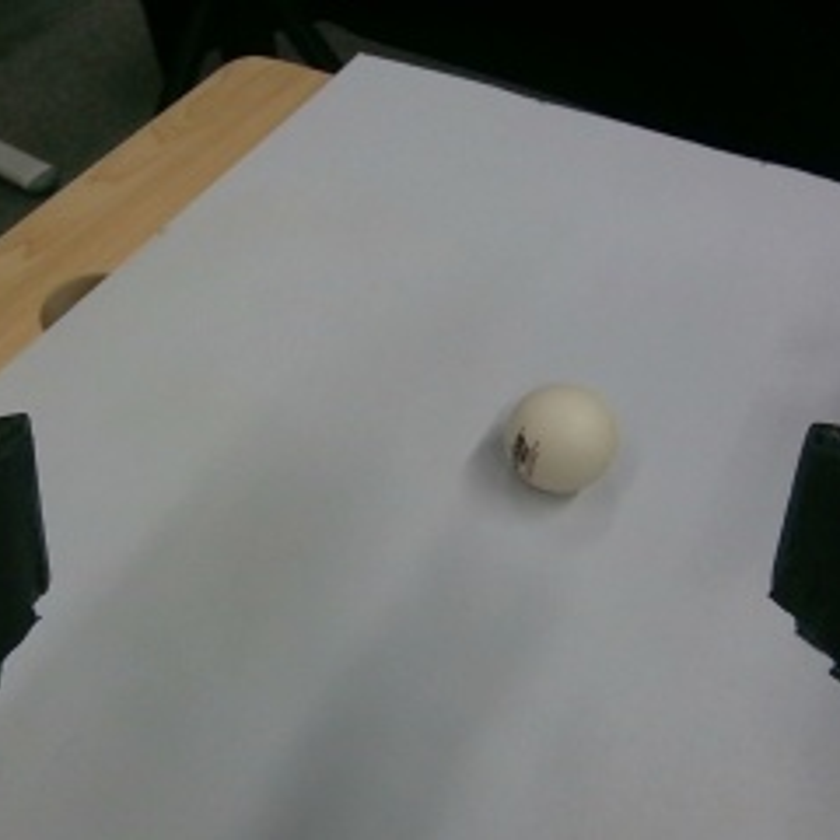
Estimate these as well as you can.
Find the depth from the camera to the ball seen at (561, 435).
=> Along the camera's viewing axis, the ball seen at (561, 435) is 26 cm out.
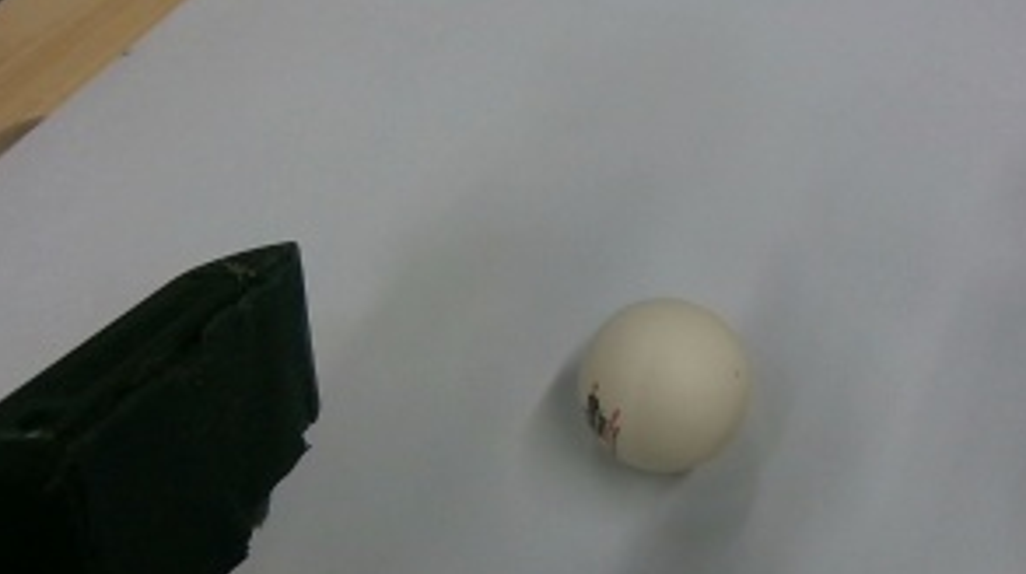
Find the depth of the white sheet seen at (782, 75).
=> Along the camera's viewing axis, the white sheet seen at (782, 75) is 26 cm out.
